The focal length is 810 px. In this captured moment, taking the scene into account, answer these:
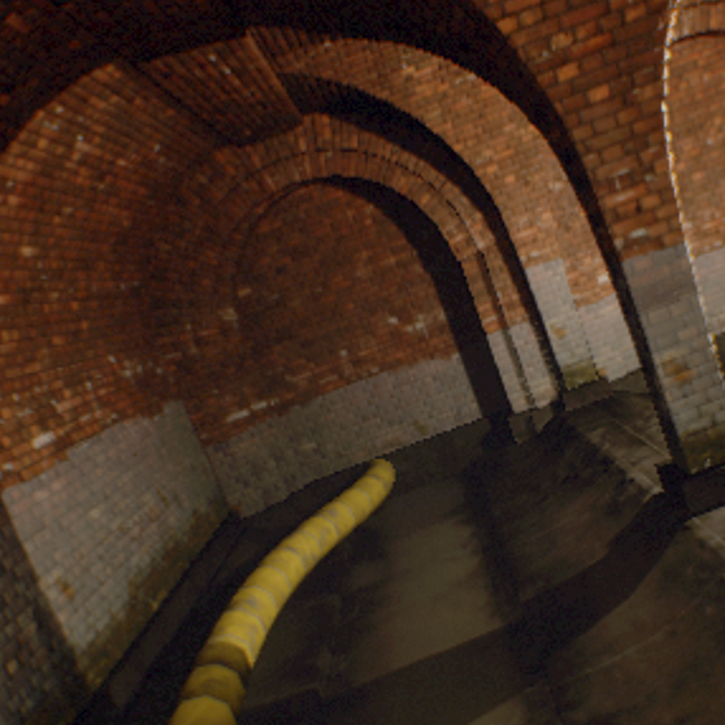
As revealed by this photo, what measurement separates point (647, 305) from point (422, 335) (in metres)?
5.68

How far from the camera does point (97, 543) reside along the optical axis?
22.8ft

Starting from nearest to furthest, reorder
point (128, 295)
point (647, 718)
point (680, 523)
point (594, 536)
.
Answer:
1. point (647, 718)
2. point (680, 523)
3. point (594, 536)
4. point (128, 295)

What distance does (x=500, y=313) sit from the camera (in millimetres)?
10316

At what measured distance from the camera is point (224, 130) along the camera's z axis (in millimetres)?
8955

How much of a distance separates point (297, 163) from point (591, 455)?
5054mm

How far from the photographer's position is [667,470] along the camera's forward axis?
5766 mm

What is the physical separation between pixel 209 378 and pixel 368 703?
5760mm

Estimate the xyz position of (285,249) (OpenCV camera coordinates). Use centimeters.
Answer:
(-93, -140, 1096)

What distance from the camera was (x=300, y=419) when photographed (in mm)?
11161

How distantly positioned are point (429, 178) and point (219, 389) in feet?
12.1

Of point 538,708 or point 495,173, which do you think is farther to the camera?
point 495,173

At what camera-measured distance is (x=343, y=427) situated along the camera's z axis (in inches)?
438

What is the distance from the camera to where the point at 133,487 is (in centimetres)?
809

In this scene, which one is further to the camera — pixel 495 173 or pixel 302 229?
pixel 302 229

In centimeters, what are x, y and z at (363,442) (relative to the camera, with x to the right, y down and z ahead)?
(6, 114, 1115)

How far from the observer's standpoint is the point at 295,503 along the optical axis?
10.6 m

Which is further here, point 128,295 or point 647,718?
point 128,295

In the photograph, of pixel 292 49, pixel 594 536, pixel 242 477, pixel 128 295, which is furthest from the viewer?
pixel 242 477

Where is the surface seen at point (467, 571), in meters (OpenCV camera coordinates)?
(1.00, 1.97, 7.33)

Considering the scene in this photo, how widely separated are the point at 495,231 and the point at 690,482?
526 centimetres

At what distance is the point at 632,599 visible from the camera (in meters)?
5.11

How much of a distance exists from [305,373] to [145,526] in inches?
144
